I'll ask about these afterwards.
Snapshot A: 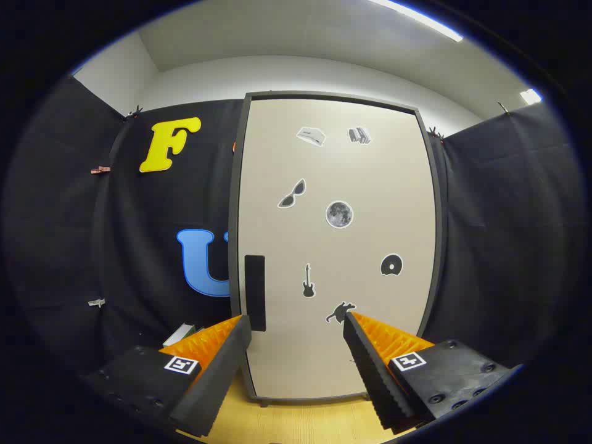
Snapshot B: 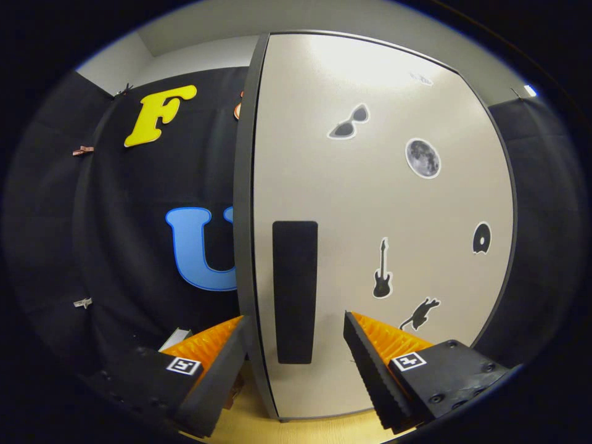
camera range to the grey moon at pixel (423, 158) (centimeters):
15.9
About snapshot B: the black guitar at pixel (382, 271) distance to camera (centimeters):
16.3
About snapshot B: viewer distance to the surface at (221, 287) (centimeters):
59.8
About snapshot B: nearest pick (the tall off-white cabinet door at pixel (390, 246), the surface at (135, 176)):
tall off-white cabinet door at pixel (390, 246)
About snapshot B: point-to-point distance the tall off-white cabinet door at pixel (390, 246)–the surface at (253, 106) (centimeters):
19.2
